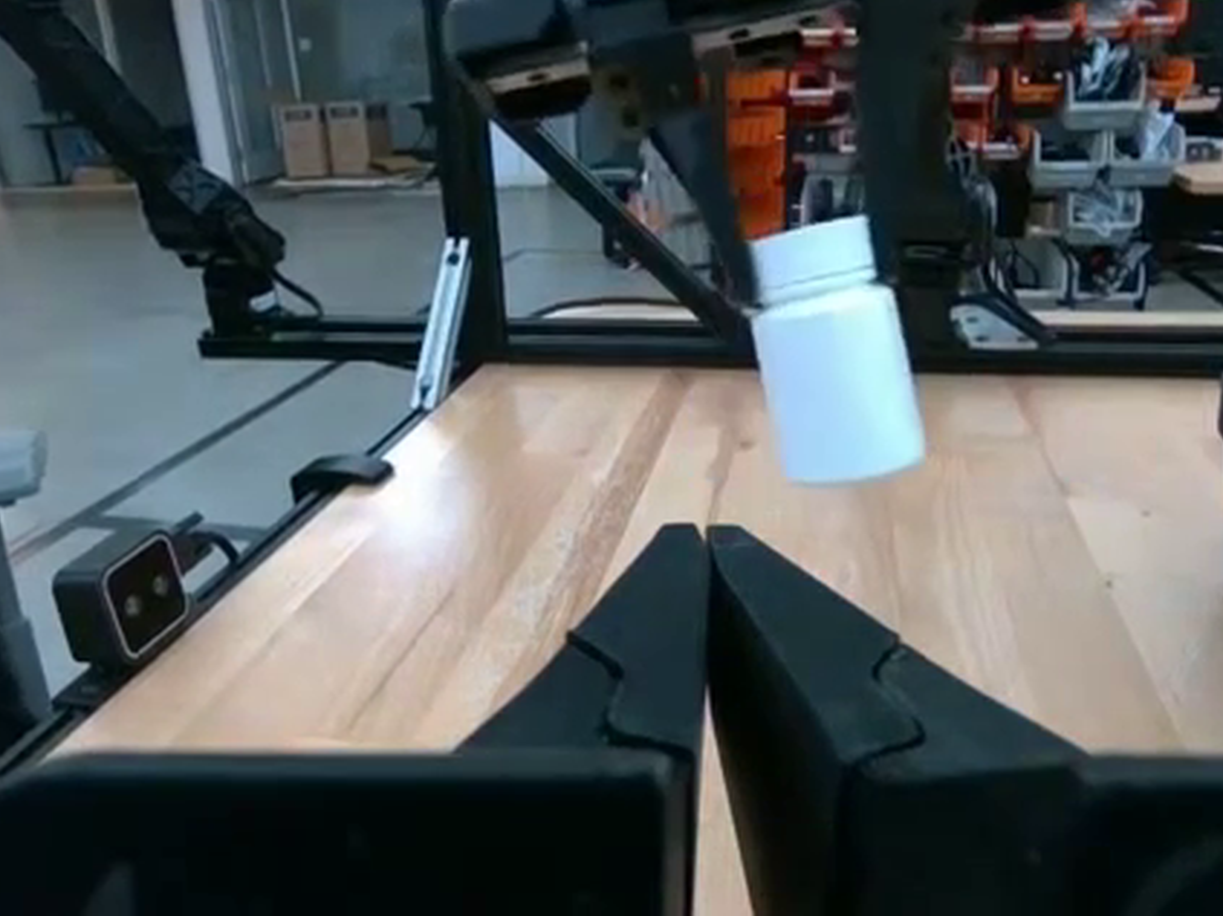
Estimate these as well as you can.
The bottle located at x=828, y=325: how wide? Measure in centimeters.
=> approximately 3.8 centimeters
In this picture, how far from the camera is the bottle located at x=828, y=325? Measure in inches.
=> approximately 9.6 inches
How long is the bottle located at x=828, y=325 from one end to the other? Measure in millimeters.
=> approximately 67 millimeters
